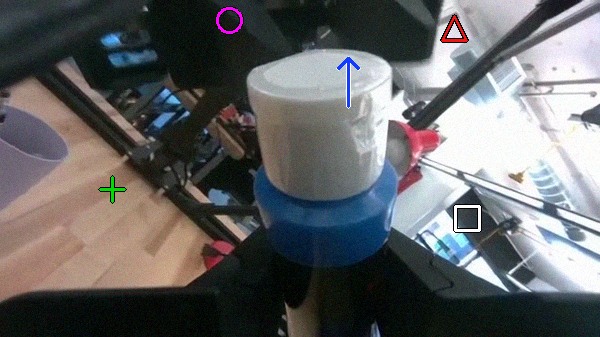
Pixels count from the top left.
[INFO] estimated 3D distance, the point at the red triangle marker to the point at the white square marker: 309.7 centimetres.
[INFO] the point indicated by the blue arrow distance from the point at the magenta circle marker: 4.9 centimetres.
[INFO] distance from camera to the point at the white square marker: 497.1 centimetres.
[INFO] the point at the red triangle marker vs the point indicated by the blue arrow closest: The point indicated by the blue arrow.
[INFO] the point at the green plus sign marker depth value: 57.6 centimetres.
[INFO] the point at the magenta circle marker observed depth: 9.3 centimetres.
